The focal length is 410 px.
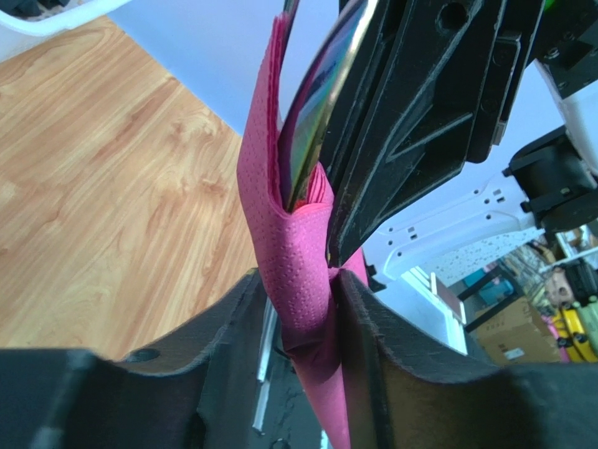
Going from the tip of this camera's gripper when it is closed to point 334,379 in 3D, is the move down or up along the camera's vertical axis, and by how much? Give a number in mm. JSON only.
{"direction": "down", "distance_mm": 29}

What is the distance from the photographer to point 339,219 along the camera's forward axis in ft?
0.409

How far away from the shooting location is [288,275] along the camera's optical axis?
101 mm

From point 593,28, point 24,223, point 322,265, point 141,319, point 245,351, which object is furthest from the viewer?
point 141,319

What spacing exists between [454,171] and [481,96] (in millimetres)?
29

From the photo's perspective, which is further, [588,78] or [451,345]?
[451,345]

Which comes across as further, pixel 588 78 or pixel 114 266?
pixel 114 266

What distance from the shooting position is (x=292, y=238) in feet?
0.316

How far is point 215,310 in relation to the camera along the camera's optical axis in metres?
0.102

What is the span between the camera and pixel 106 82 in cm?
54.9

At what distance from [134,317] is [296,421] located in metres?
0.238

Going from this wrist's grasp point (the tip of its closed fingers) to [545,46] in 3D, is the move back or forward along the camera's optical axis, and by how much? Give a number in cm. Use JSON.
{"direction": "forward", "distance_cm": 6.7}

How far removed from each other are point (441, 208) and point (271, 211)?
435 mm

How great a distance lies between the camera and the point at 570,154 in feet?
1.368

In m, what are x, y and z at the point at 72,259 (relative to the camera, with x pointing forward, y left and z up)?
(0.402, 0.226, -0.035)

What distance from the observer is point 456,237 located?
0.475m

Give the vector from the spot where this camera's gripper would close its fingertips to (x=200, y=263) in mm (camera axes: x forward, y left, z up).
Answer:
(372, 127, -30)

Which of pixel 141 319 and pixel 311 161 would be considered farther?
pixel 141 319

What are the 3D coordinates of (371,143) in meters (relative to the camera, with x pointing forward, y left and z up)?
(0.125, -0.022, 0.025)

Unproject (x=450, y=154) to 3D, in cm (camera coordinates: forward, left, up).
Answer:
(16.3, -6.1, 2.8)

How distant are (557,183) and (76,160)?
0.524m

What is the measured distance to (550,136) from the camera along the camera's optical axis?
1.416 ft

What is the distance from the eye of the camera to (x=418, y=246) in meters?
0.495

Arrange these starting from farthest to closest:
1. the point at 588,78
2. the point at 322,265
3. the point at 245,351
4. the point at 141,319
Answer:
the point at 141,319
the point at 588,78
the point at 322,265
the point at 245,351

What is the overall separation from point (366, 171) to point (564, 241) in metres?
4.513

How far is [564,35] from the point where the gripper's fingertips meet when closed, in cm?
19.4

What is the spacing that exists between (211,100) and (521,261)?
3798 mm
